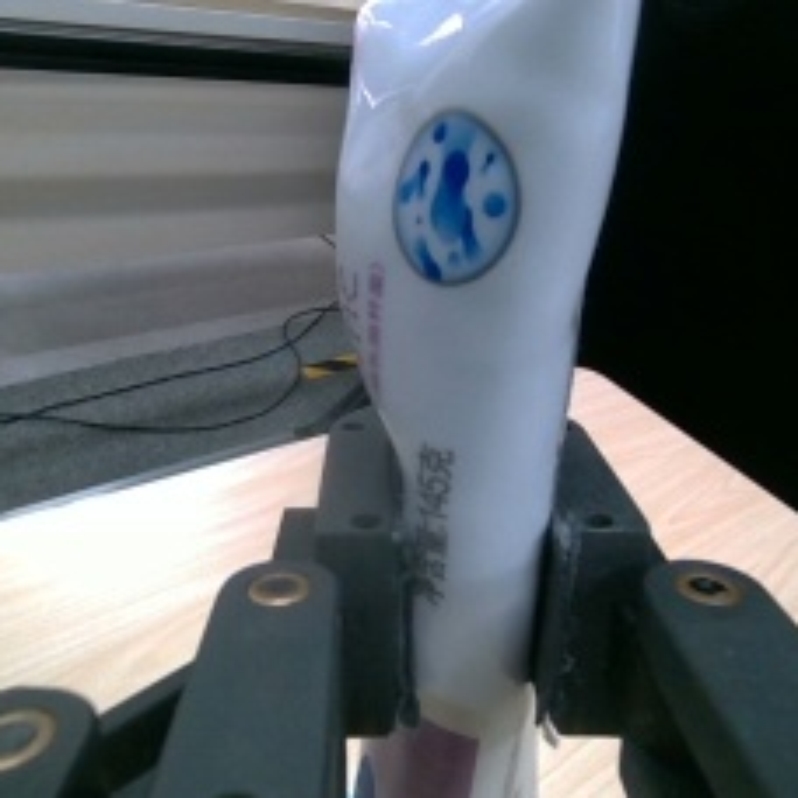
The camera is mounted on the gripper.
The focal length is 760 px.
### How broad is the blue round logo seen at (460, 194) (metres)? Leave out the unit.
0.011

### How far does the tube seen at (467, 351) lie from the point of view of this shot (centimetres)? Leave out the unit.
7.2

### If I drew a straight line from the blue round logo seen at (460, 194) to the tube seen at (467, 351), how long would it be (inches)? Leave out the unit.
0.6

